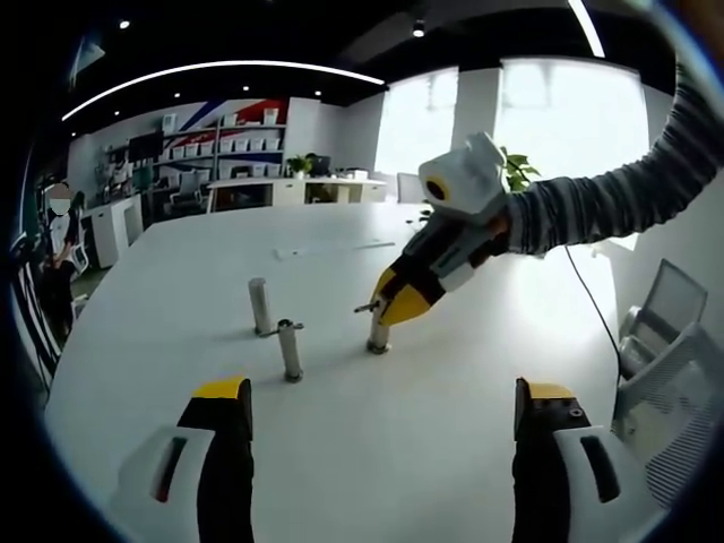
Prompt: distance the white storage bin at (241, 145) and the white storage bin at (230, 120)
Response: 67 centimeters.

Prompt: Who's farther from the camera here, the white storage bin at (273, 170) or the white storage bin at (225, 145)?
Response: The white storage bin at (273, 170).

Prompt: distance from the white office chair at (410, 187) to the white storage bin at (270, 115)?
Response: 430 centimeters.

